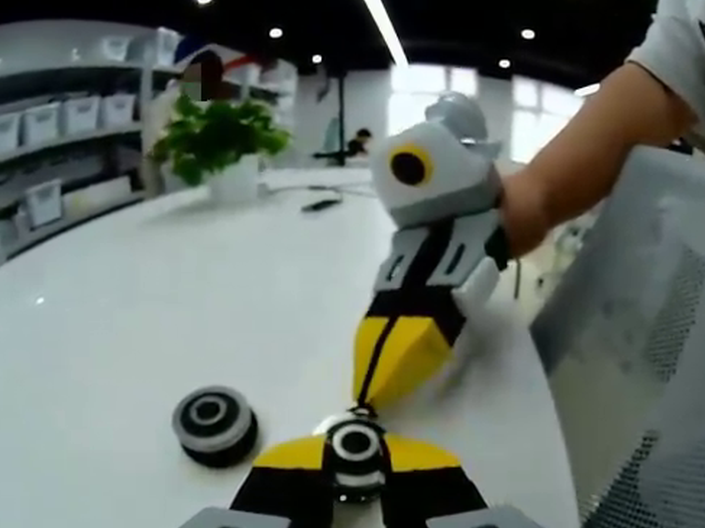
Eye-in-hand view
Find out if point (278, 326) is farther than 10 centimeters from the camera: Yes
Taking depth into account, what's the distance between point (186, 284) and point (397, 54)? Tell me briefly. Close to 505.2 centimeters.
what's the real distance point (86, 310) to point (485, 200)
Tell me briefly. Just about 39.7 centimeters.
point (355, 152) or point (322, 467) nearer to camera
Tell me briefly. Closer: point (322, 467)
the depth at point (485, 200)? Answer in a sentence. That's 17.1 centimeters.
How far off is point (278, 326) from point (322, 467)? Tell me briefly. Roughly 16.1 centimeters in a straight line.
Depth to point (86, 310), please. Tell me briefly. About 24.7 centimeters from the camera.
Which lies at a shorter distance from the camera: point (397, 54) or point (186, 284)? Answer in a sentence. It's point (186, 284).
